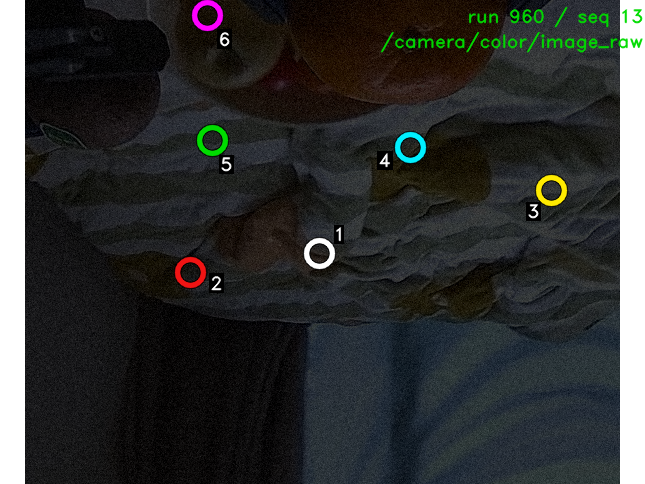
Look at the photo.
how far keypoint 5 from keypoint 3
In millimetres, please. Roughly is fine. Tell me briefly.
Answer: approx 487 mm
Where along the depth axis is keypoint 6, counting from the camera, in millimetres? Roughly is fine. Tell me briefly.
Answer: 330 mm.
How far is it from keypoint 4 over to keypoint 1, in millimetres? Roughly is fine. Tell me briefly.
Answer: I'd say 314 mm.
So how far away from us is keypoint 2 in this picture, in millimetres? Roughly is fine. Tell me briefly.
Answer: It's 1163 mm away.
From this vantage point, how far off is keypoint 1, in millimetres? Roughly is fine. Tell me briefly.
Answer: Depth: 983 mm.
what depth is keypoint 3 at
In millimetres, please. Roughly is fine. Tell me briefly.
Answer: It's roughly 791 mm from the lens.
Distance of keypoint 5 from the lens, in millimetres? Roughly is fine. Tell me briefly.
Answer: Depth: 814 mm.
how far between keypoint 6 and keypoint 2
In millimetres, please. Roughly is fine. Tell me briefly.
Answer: Roughly 878 mm.
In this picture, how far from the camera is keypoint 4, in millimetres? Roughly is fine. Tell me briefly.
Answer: 724 mm, roughly.
